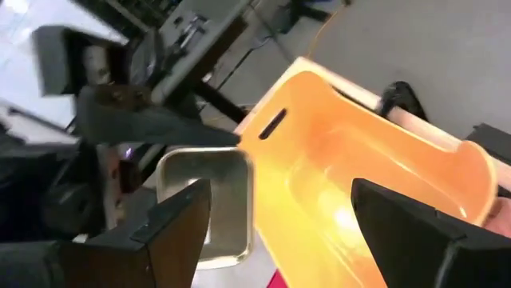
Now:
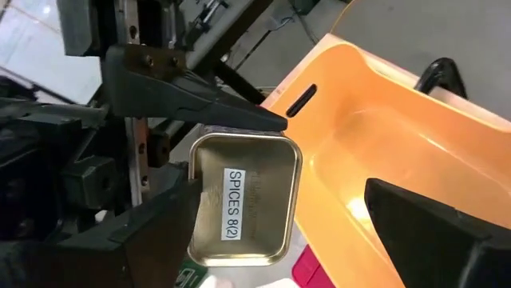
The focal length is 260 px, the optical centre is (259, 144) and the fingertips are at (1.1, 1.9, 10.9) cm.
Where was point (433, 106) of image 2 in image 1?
[388, 128]
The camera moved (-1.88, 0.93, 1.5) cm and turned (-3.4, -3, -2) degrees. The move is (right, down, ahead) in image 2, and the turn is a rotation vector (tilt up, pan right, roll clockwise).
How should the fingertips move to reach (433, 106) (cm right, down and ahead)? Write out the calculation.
Match in image 1: (388, 128)
Lens distortion: small
With the camera's turn undone = (388, 128) rotated by (3.4, 3, 2) degrees = (407, 117)
Disparity in x = 407 - 433 = -26 px
Pixels from centre = 407 - 259 = 148 px
Depth = (focal length * move right - pixels from centre * move ahead) / disparity = (260 * (-1.88) - 148 * 1.5) / (-26) = (-488.8 - 222) / (-26) = -710.8 / (-26) = 27.3 cm
Right of the camera = (x - centre x) * depth / focal length = (433 - 259) * 27.3 / 260 = 18.3 cm
Down from the camera = (y - centre y) * depth / focal length = (106 - 144) * 27.3 / 260 = -4.0 cm
Offset = (right, down, depth) - fingertips = (18.3, -4.0, 27.3) - (1.1, 1.9, 10.9) = (17.2, -5.9, 16.4) cm
If I closed now, would that point be between the fingertips? no
